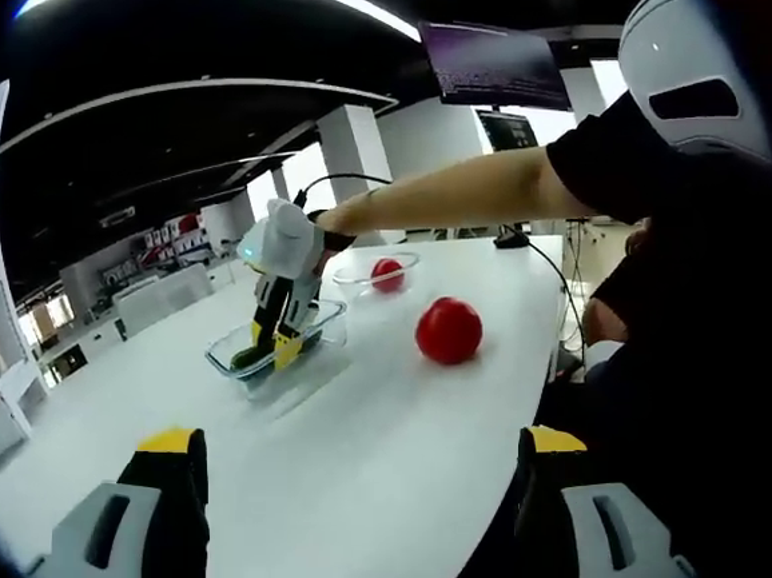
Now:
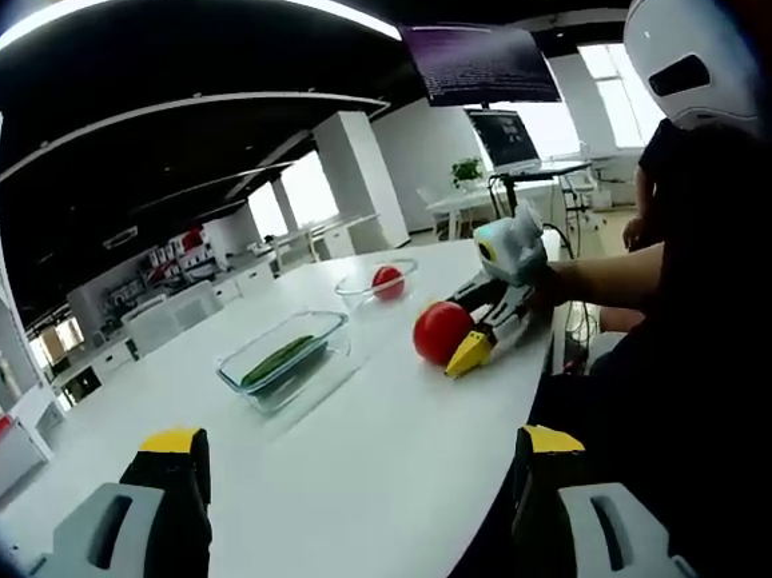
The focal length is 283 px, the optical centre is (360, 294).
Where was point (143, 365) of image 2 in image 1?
[131, 345]
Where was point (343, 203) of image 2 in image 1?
[342, 197]
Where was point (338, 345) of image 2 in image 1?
[333, 334]
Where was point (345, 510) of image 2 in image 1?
[338, 509]
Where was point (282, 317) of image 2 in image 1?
hidden
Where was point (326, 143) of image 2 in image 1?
[330, 136]
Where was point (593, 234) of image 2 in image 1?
[591, 246]
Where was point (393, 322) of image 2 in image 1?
[392, 315]
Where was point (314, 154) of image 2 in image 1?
[317, 145]
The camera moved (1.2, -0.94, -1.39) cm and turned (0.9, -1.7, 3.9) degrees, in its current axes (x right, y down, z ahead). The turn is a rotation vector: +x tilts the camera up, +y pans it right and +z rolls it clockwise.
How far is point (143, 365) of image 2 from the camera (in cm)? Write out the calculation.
Match in image 1: (131, 345)
Lens distortion: too large to triangulate
Depth ≈ 76.6 cm
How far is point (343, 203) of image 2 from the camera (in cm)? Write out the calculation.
Match in image 1: (342, 197)
Lens distortion: small
Without the rotation = (342, 197) rotated by (-0.9, 1.7, -3.9) degrees = (344, 203)
Disparity in x = 344 - 343 = 1 px, too small to triangulate
Depth ≈ 440.2 cm
